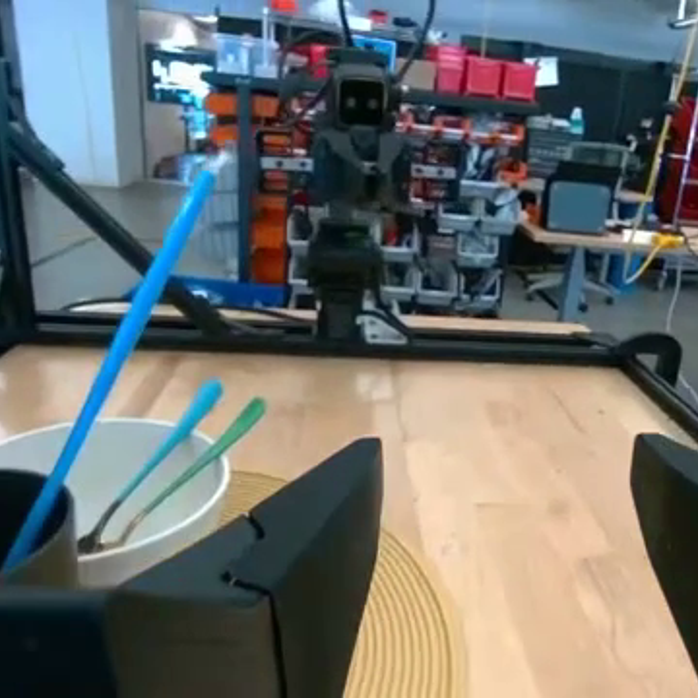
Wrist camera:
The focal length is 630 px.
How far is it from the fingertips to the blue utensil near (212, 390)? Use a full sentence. The gap between the jaw tips and the blue utensil near (212, 390) is about 35.1 centimetres.
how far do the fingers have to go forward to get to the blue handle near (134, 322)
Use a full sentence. The along-axis distance from the fingertips to the blue handle near (134, 322) works out to 13.6 centimetres.
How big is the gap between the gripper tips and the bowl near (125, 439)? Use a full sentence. From the fingertips, the distance to the bowl near (125, 439) comes to 37.4 centimetres.
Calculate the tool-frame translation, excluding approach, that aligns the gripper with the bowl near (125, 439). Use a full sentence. The sideways and vertical offset from the gripper's axis to the bowl near (125, 439) is 22.1 centimetres to the left and 14.1 centimetres down.
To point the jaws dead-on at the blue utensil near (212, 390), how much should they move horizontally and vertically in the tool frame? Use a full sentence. In the gripper's own frame, pointing the fingers straight at the blue utensil near (212, 390) calls for a shift of 16.7 centimetres to the left and 11.5 centimetres down.
